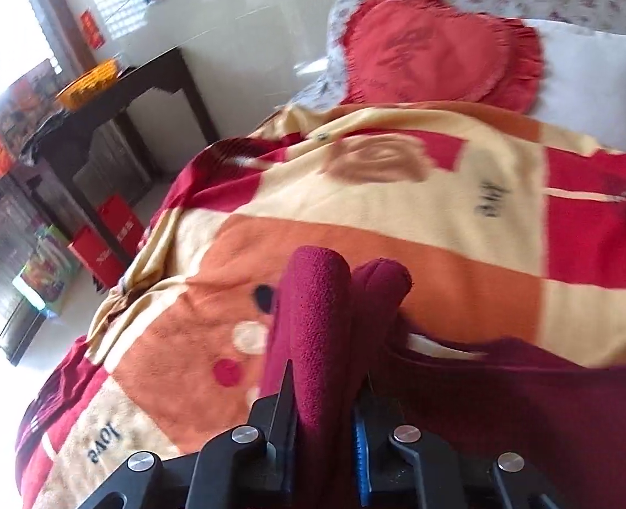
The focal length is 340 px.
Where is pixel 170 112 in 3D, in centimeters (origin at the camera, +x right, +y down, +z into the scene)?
(-82.3, -82.9, 172.5)

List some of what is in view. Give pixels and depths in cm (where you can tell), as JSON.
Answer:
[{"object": "dark wooden table", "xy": [106, 105], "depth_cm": 114.6}, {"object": "white pillow", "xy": [597, 77]}]

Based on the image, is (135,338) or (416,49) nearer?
(135,338)

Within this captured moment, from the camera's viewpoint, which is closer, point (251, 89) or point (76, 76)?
point (251, 89)

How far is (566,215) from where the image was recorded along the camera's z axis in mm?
249

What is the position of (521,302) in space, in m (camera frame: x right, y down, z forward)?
(0.144, 0.031, 0.201)

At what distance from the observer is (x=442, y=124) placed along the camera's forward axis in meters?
0.362

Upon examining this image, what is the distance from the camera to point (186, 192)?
438 mm

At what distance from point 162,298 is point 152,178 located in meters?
2.220

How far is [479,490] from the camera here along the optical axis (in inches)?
2.21

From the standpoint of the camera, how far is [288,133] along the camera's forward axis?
0.495 m

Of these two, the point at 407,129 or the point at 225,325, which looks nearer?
the point at 225,325

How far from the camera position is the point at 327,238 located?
302mm

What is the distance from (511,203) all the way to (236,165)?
37.5 cm

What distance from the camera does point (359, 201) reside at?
1.027ft

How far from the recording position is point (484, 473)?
2.34 inches

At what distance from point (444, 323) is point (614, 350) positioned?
12.2 cm

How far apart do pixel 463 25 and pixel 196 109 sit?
1458 mm
